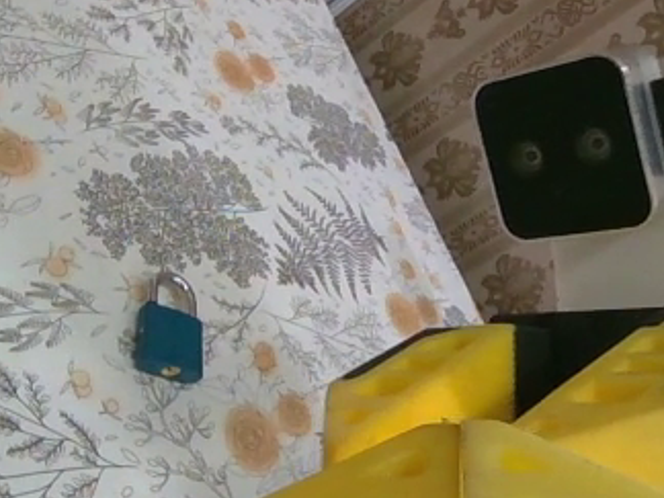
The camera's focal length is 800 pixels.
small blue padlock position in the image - (171,339)
